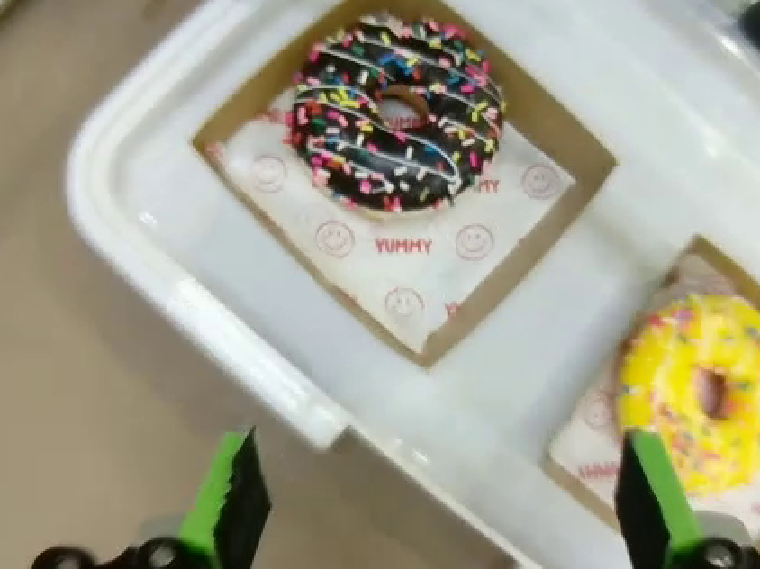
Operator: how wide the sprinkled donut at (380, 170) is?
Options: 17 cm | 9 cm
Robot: 9 cm
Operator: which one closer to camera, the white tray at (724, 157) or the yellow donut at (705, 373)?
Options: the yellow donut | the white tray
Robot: the yellow donut
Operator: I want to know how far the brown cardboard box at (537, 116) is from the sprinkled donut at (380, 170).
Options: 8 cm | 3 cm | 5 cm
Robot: 8 cm
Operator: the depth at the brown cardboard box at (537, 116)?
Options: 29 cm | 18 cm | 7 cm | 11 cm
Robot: 29 cm
